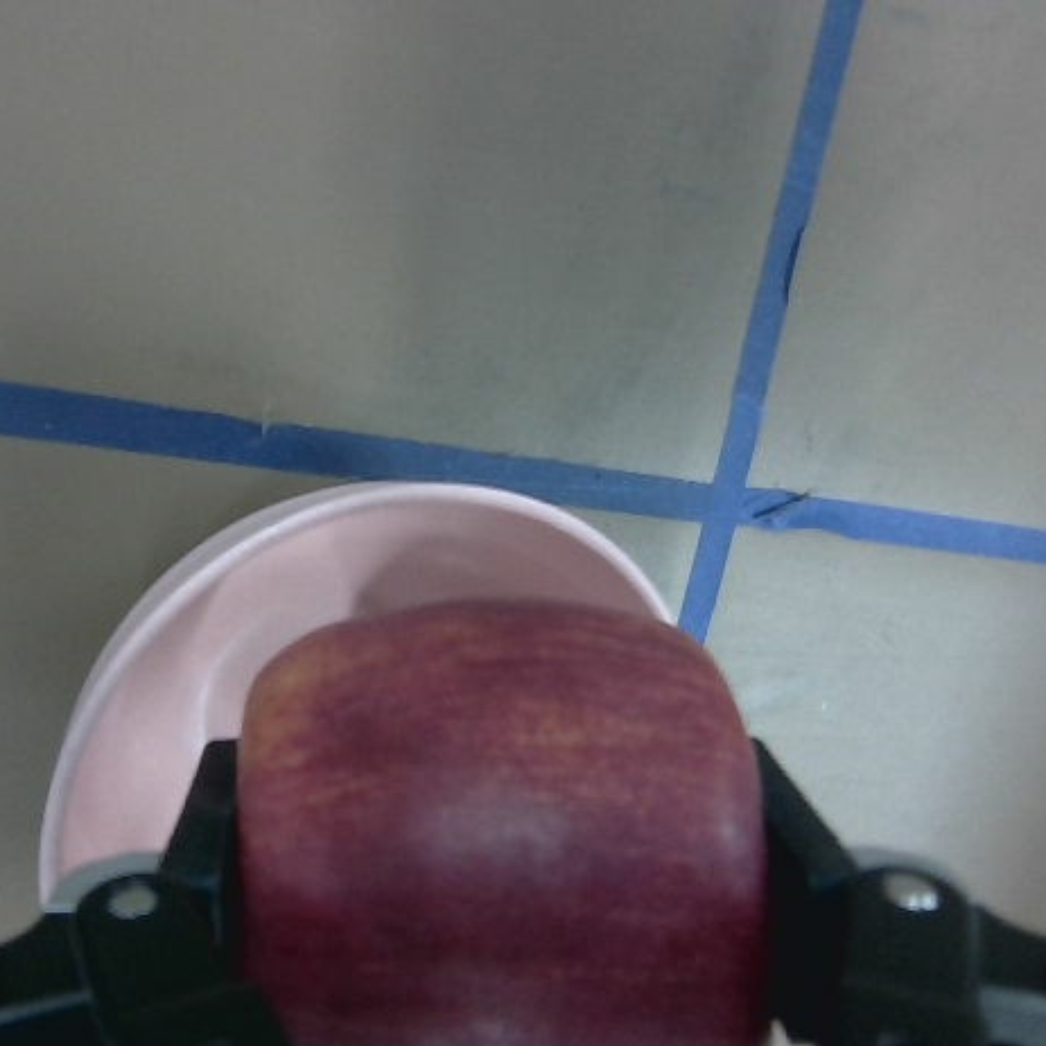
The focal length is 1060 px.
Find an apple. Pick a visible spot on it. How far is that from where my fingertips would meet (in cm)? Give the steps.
Where the fingertips would meet: pixel (483, 795), depth ≈ 15.9 cm
Apple: pixel (502, 796), depth ≈ 11.7 cm
Forward = object depth - fingertip depth = 11.7 - 15.9 = -4.2 cm
Right of the fingertips ≈ -0.1 cm
Down from the fingertips ≈ -1.0 cm
Total distance = sqrt(forward^2 + right^2 + down^2) = sqrt((-4.2)^2 + (-0.1)^2 + (-1.0)^2) = 4.3 cm
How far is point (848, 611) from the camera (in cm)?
28.9
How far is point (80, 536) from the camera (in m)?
0.206
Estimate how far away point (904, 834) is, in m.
0.320
